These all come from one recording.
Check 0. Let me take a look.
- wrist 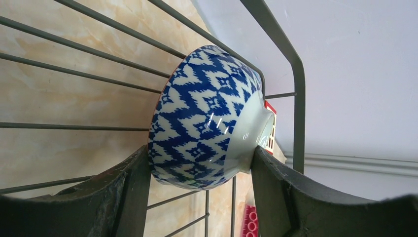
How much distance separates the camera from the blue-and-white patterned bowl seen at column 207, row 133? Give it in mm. The blue-and-white patterned bowl seen at column 207, row 133 sits about 114 mm away.
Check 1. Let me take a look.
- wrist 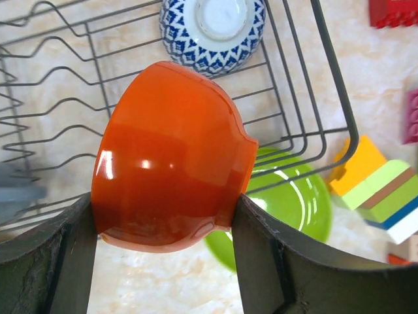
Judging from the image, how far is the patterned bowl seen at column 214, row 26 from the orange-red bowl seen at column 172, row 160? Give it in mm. My estimate is 201 mm.
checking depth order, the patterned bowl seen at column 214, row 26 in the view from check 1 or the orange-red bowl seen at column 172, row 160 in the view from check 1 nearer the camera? The nearer one is the orange-red bowl.
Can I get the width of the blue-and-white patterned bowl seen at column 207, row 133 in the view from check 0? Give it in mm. Approximately 67 mm.
